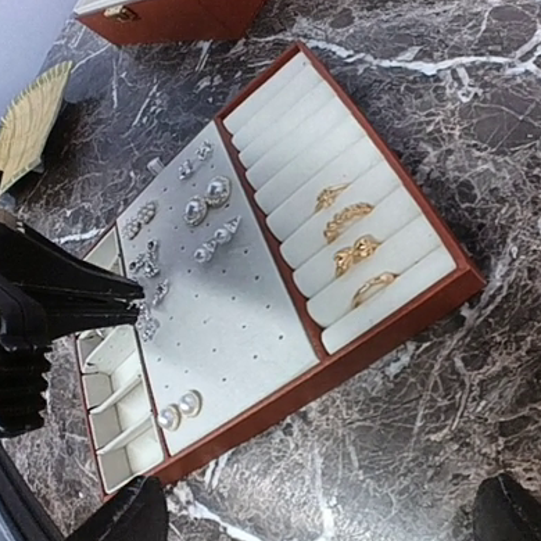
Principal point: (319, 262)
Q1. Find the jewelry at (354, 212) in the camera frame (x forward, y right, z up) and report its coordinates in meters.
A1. 0.176, 0.013, 0.019

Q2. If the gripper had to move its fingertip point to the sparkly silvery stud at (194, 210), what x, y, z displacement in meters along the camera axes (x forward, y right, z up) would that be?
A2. 0.130, -0.060, 0.078

